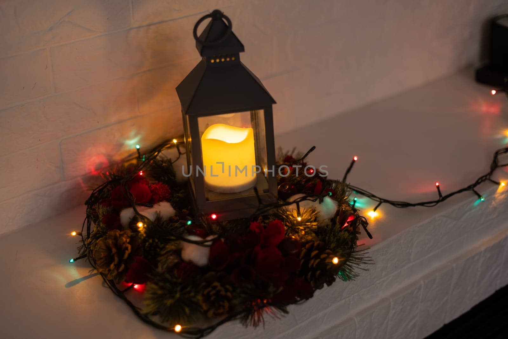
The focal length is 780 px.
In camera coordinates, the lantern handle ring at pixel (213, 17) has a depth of 82.8 centimeters.
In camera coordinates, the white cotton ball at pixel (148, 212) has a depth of 89.3 centimeters.
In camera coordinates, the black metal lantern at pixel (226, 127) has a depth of 86.7 centimeters.
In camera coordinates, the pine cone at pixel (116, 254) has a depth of 86.2 centimeters.
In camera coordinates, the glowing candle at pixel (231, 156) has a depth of 87.3 centimeters.
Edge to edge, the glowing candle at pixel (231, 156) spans 5.9 centimeters.
